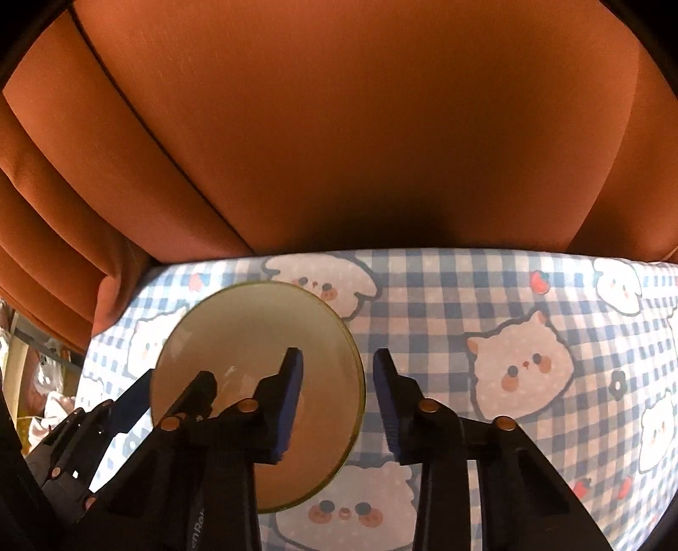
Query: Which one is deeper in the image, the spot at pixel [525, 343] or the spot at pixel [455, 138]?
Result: The spot at pixel [525, 343].
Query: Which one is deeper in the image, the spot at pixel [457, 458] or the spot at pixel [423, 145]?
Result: The spot at pixel [423, 145].
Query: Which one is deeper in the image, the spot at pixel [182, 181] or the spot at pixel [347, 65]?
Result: The spot at pixel [182, 181].
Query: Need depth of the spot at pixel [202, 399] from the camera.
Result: Roughly 10.8 centimeters.
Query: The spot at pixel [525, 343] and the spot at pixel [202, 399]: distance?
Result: Roughly 22.0 centimeters.
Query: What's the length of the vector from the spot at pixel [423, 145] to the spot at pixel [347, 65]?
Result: Roughly 6.7 centimeters.
